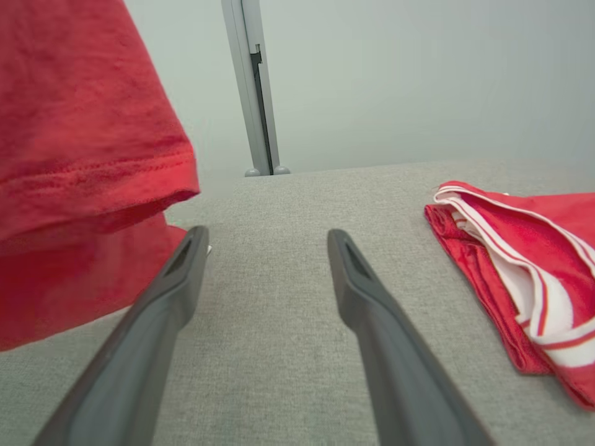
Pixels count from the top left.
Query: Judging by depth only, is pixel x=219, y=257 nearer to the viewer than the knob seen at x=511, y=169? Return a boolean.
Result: This photo doesn't show any knob.
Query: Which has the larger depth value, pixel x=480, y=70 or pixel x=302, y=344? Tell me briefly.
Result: Looks like pixel x=480, y=70.
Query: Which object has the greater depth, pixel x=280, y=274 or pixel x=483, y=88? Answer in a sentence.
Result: Pixel x=483, y=88 is the more distant one.
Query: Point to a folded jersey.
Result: x=551, y=272
